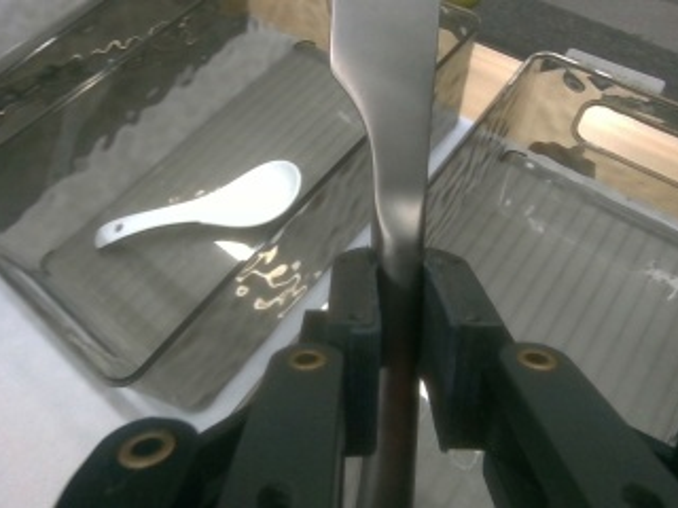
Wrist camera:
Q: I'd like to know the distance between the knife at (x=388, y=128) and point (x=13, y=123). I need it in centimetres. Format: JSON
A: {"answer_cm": 28.4}
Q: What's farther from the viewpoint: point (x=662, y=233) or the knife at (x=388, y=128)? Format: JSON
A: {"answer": "point (x=662, y=233)"}
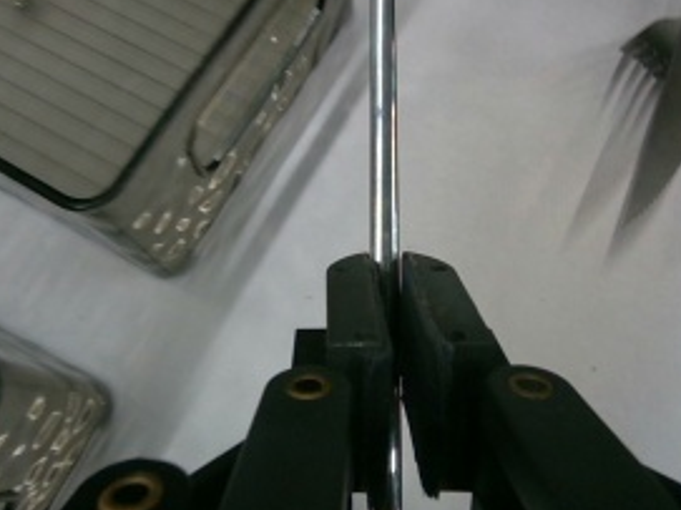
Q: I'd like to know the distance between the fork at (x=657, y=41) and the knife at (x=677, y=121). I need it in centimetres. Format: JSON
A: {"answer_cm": 4.5}
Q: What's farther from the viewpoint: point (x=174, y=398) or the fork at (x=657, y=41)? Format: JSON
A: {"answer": "fork at (x=657, y=41)"}
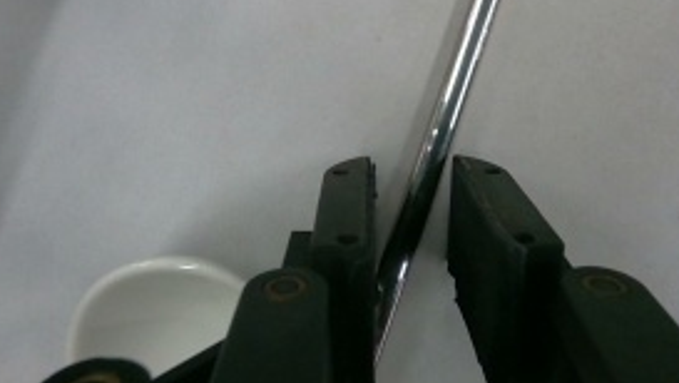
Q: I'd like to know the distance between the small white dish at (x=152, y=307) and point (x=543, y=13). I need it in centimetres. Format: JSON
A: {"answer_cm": 9.1}
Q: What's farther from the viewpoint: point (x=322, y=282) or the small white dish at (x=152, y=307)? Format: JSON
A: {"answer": "small white dish at (x=152, y=307)"}
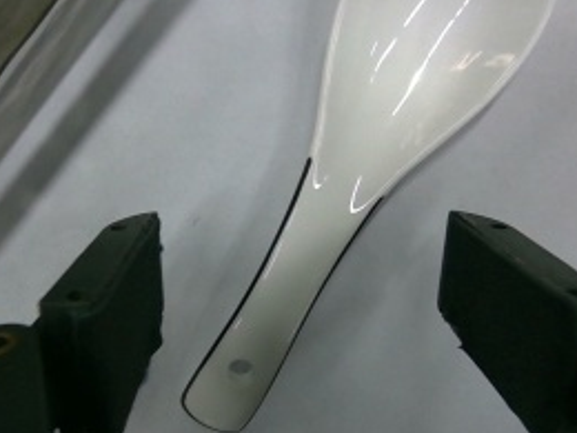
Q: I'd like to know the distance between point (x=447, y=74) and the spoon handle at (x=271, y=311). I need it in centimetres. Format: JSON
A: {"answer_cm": 6.7}
